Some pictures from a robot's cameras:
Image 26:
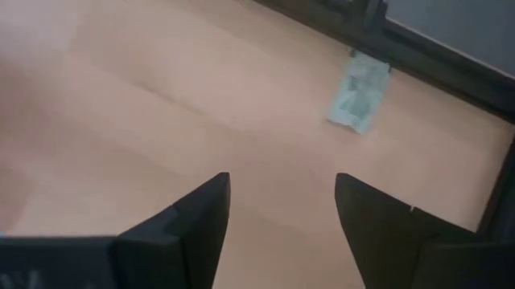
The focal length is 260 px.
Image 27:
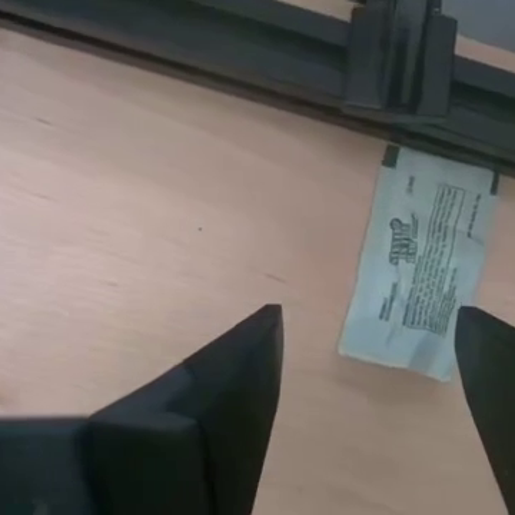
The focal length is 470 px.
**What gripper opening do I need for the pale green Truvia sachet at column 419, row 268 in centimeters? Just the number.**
3.4

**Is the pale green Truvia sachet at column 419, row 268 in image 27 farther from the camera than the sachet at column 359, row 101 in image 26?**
no

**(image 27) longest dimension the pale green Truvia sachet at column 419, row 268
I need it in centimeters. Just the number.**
6.0

